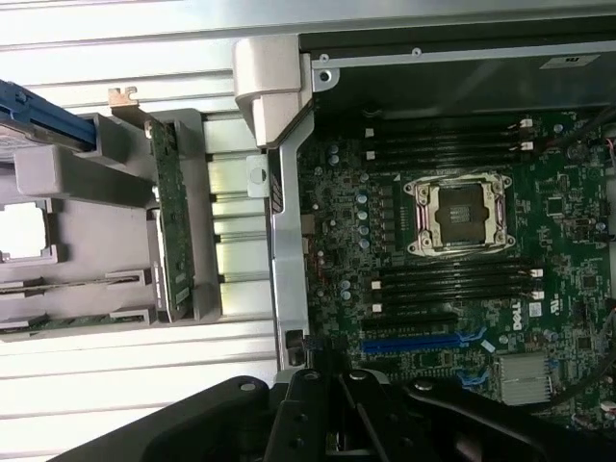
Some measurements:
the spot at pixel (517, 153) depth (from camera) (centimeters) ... 34.7
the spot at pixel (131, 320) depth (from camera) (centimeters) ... 34.3
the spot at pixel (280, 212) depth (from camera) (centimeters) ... 21.9
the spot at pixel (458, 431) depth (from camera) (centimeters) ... 9.2
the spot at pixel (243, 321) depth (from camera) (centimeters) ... 37.1
